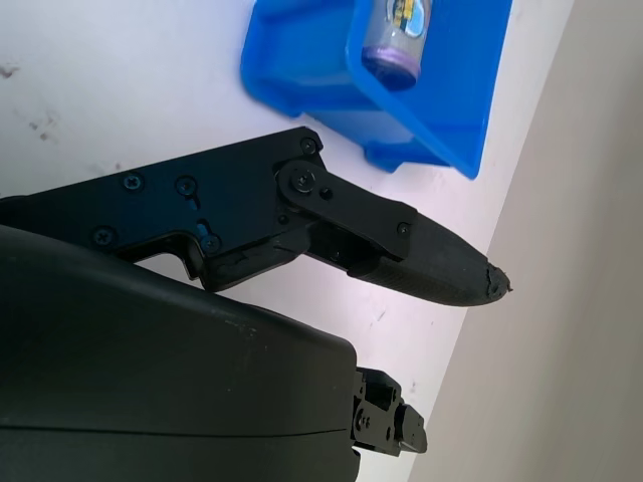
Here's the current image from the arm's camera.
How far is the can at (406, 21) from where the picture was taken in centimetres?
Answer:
21.9
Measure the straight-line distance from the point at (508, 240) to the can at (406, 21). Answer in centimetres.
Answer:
41.2
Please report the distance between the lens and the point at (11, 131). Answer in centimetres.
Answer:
13.4
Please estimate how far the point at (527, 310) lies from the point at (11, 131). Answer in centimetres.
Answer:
54.9
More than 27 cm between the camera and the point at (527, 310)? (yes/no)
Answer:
Yes
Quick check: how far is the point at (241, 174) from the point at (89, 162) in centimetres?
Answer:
10.8
